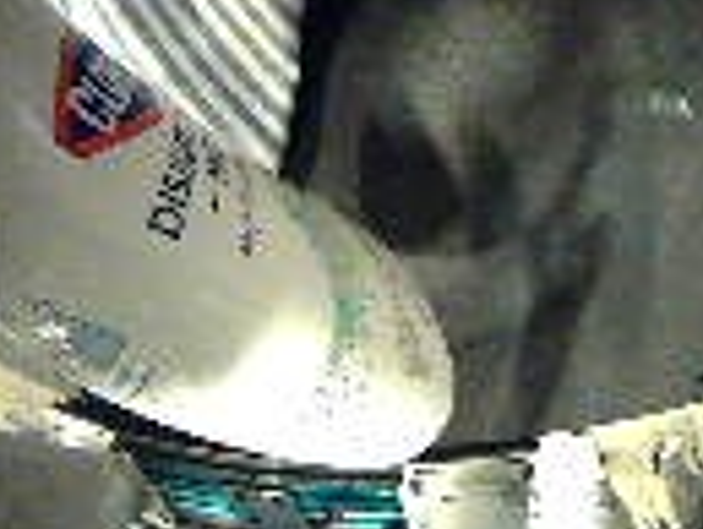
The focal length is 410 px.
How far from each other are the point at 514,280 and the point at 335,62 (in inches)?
5.63

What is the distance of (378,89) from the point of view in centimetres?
18.5

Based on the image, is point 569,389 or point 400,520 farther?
point 400,520

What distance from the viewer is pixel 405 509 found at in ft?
1.346

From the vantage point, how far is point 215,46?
0.163m

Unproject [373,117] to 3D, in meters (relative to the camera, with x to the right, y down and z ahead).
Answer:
(0.007, -0.068, 0.191)

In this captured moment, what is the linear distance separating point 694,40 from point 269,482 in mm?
537

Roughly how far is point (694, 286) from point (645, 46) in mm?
148

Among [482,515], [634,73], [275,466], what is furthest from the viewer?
[275,466]

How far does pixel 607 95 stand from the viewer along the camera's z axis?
157 millimetres

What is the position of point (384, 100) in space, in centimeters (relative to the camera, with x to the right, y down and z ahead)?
(1.2, -7.5, 18.6)

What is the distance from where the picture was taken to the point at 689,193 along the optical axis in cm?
16.5

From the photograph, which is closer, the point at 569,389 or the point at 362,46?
the point at 362,46

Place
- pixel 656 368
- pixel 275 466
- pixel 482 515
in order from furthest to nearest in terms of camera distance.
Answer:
1. pixel 275 466
2. pixel 482 515
3. pixel 656 368

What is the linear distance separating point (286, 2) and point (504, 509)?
0.440 meters

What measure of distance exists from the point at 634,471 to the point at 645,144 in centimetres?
170.0

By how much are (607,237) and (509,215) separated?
56 millimetres

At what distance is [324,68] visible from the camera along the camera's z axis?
0.187 metres

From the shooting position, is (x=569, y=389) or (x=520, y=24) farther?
(x=569, y=389)

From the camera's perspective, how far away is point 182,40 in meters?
0.161

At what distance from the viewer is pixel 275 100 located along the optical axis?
179mm

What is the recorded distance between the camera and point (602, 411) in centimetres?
23.6

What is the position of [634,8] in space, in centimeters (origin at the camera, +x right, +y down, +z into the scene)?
(12.6, -12.1, 13.5)
